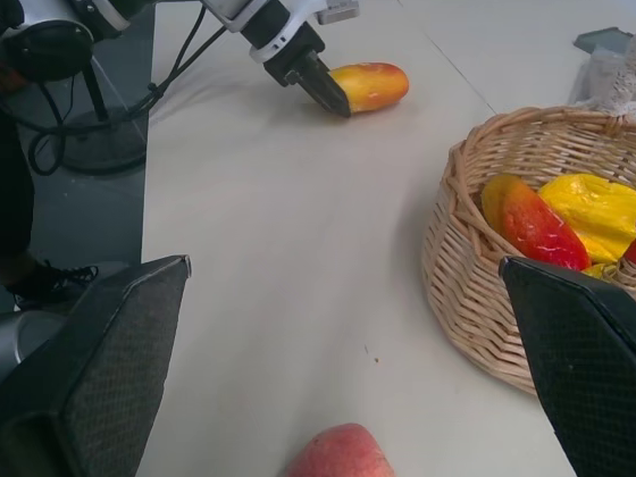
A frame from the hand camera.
**The spot at pixel column 307, row 312 and the spot at pixel column 571, row 455: which one is nearer to the camera?**
The spot at pixel column 571, row 455

**The spot at pixel column 421, row 423 and the spot at pixel column 65, row 45: which one is nearer to the camera?**
The spot at pixel column 421, row 423

**The spot at pixel column 469, row 266 and the spot at pixel column 593, row 388: which one is nearer to the camera?**
The spot at pixel column 593, row 388

